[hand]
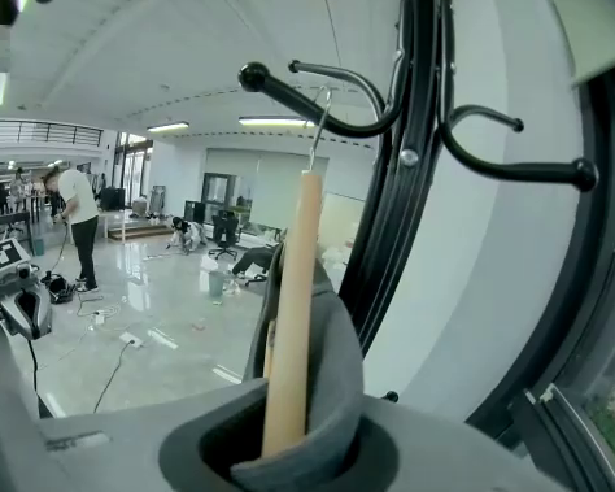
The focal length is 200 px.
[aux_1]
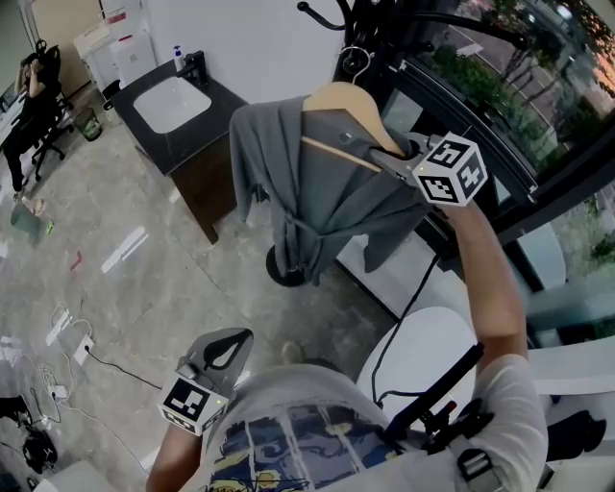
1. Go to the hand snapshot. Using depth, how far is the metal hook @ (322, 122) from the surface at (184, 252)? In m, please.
4.28 meters
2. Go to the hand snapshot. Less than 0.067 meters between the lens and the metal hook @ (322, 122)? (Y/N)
N
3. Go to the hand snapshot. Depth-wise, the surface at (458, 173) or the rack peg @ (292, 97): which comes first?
The rack peg @ (292, 97)
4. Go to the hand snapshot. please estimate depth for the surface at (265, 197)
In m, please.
4.65 meters
